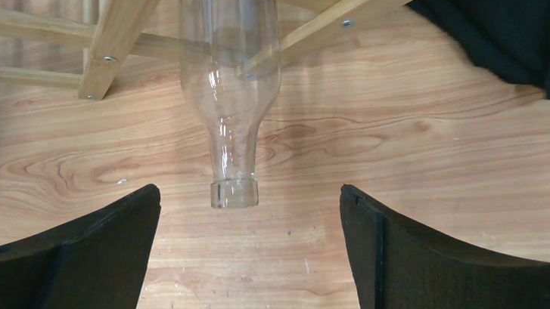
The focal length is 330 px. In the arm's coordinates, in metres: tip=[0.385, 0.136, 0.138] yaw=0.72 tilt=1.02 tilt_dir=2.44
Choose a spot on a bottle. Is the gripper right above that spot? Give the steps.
Bottle: pixel (231, 52)
Going straight down, the gripper lands at: (289, 193)
Offset right in the picture ≈ -0.019 m
Offset up in the picture ≈ 0.080 m
Picture right, in the arm's axes = (cos(yaw), sin(yaw)) = (cos(0.72), sin(0.72)) = (0.752, 0.659)
Picture up, in the arm's axes = (-sin(yaw), cos(yaw)) = (-0.659, 0.752)
Move = offset right * picture right + offset up * picture up = -0.019 * (0.752, 0.659) + 0.080 * (-0.659, 0.752) = (-0.067, 0.048) m
Goal = tip + move = (0.385, 0.136) + (-0.067, 0.048) = (0.318, 0.184) m
Length of the move = sqrt((-0.067)^2 + 0.048^2) = 0.082 m
Lined up (within 0.02 m)? 0.082 >= 0.02, so no
